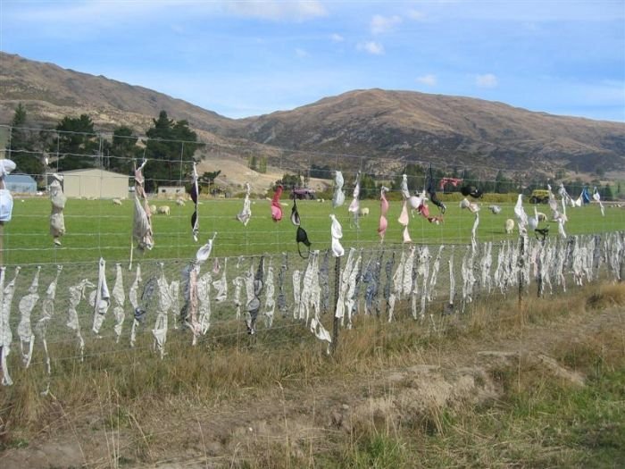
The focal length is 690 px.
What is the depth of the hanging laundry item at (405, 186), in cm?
976.6
